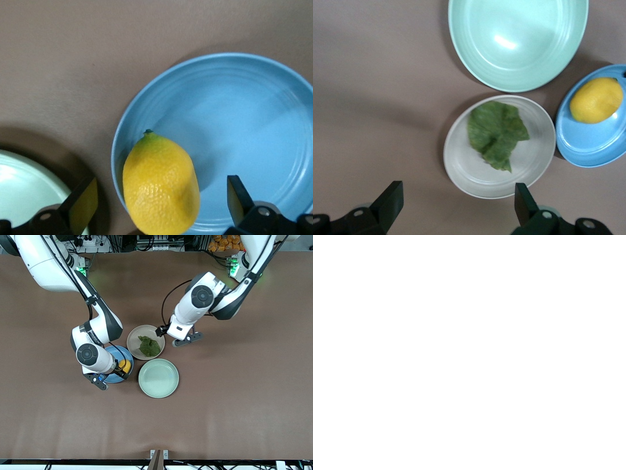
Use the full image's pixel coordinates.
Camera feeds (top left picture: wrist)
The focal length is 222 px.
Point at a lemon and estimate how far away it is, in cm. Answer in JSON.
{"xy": [162, 187], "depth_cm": 15.7}
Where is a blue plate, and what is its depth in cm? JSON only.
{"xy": [256, 126], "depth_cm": 20.1}
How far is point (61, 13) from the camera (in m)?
0.181
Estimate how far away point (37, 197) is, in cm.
21.3
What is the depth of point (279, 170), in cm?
21.1
